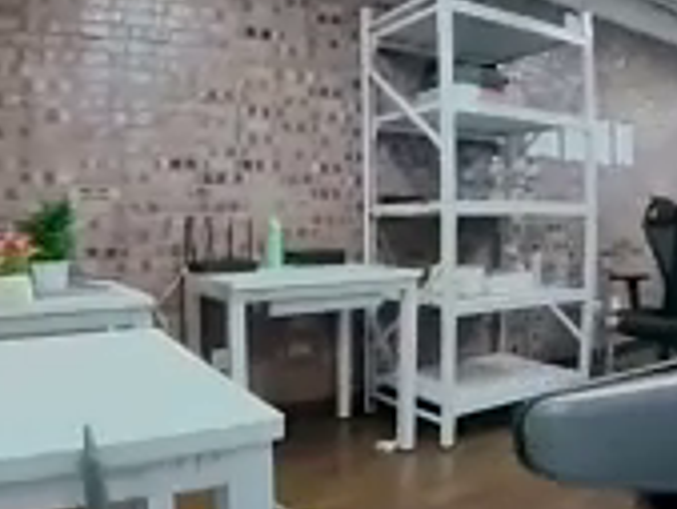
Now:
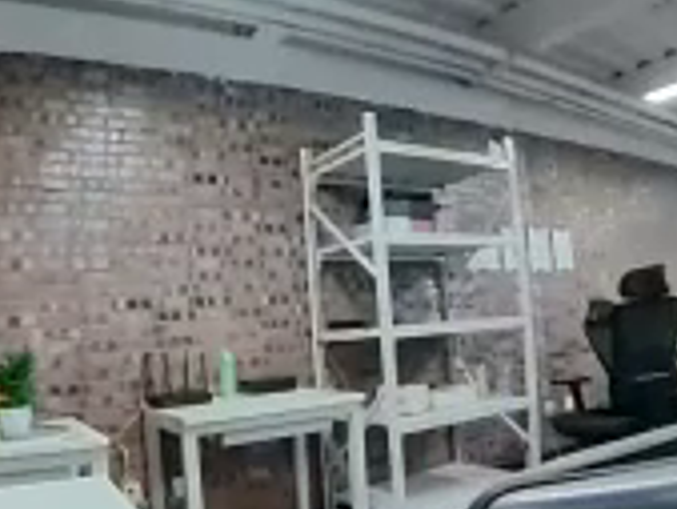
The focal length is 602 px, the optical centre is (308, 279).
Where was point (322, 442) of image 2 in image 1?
[367, 320]
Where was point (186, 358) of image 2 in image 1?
[231, 224]
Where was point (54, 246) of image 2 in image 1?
[93, 98]
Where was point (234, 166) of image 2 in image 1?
[290, 22]
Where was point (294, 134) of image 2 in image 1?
out of view
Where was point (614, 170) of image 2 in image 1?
out of view
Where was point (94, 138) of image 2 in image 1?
out of view
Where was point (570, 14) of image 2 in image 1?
out of view
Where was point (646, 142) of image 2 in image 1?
out of view
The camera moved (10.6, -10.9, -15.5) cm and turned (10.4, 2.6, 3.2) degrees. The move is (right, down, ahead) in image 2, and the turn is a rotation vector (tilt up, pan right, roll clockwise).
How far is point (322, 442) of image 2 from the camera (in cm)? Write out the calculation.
In image 1: (367, 320)
Lens distortion: small
Without the rotation = (367, 320) rotated by (-10.4, -2.6, -3.2) degrees = (346, 429)
Shift in x = 346 - 322 = 24 px
Pixels from centre = 346 - 308 = 38 px
Depth = (focal length * move right - pixels from centre * move ahead) / shift = (602 * 10.6 - 38 * (-15.5)) / 24 = (6381.2 - (-589)) / 24 = 6970.2 / 24 = 290.4 cm
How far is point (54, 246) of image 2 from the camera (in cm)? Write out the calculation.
In image 1: (93, 98)
Lens distortion: too large to triangulate
Estimated depth: about 243.5 cm
